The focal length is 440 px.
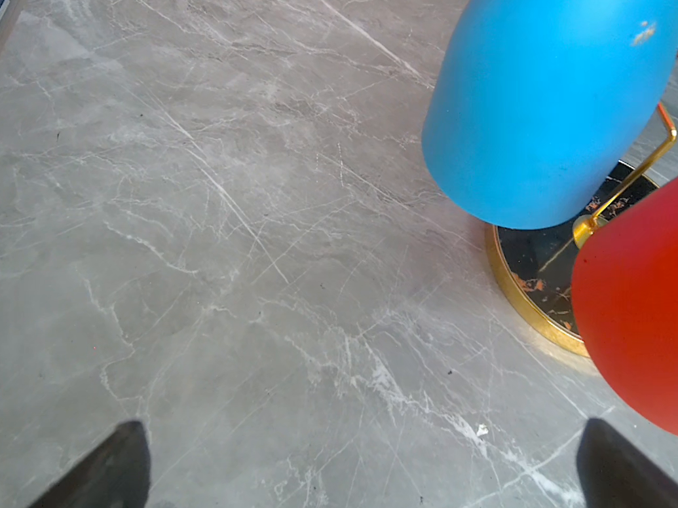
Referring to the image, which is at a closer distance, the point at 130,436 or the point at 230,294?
the point at 130,436

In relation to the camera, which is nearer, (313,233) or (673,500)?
(673,500)

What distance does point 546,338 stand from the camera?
31.0 cm

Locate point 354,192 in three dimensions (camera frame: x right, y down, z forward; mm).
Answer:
(13, -49, 356)

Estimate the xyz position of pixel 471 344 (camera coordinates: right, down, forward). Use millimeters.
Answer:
(93, 57, 310)

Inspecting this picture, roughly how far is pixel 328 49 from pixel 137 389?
31.4 centimetres

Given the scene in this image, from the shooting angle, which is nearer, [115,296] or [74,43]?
[115,296]

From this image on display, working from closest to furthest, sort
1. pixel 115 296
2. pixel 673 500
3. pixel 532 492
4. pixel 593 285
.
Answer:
1. pixel 673 500
2. pixel 593 285
3. pixel 532 492
4. pixel 115 296

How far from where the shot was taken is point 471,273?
0.33 m

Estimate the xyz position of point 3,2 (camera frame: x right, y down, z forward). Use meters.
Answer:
(-0.384, -0.272, 0.499)

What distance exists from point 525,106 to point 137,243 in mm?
294

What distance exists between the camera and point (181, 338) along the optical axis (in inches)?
12.34

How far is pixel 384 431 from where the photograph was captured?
0.954 ft

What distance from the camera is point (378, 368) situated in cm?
30.5

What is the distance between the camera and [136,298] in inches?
12.73

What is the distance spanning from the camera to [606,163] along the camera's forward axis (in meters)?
0.15

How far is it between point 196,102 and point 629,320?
1.193 ft

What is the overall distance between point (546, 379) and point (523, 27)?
0.793ft

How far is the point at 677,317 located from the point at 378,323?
0.20 meters

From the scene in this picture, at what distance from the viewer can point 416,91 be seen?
0.40 metres

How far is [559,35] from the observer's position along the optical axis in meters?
0.12

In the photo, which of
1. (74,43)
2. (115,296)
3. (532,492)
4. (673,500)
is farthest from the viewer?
(74,43)

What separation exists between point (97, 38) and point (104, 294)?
0.25m
